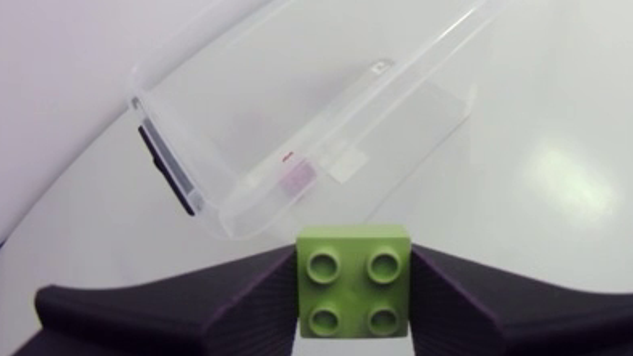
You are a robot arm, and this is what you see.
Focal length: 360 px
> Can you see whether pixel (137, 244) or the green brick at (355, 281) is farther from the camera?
pixel (137, 244)
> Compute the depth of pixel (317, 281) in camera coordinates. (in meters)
0.097 m
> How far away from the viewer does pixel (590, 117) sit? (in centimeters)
31.3 cm
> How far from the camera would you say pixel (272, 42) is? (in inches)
13.0 in
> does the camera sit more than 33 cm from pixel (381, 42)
yep
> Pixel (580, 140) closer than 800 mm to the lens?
yep
